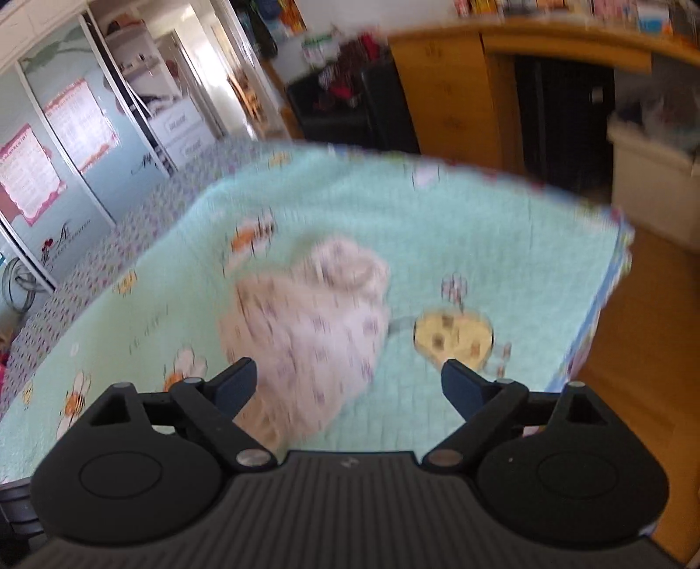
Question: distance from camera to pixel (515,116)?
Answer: ~40.3 inches

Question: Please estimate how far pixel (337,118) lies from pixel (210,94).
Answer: ~128.3 inches

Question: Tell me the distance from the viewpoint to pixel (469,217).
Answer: ~17.3 inches

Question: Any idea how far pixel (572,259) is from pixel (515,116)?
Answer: ~39.7 inches

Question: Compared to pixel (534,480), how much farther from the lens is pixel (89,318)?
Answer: ~25.8 inches

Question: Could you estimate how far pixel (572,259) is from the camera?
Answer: ~12.8 inches

